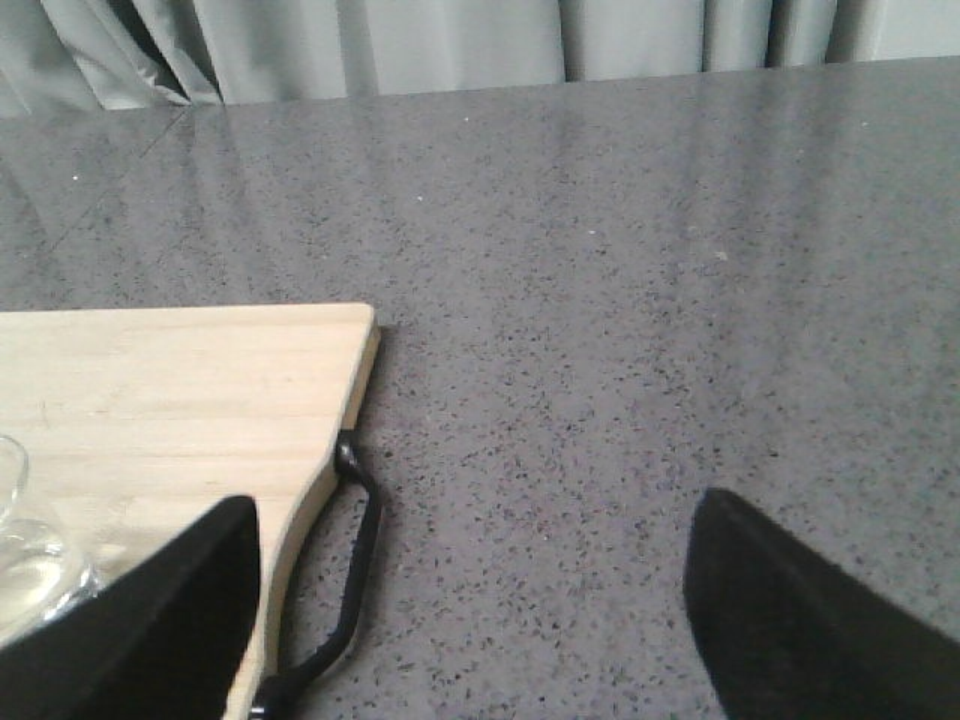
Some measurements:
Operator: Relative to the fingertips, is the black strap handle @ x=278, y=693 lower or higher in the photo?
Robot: Lower
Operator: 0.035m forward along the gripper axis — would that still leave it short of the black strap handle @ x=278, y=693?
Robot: Yes
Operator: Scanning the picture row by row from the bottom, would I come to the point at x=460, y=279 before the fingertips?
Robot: No
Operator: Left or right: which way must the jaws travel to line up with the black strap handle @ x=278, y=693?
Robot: left
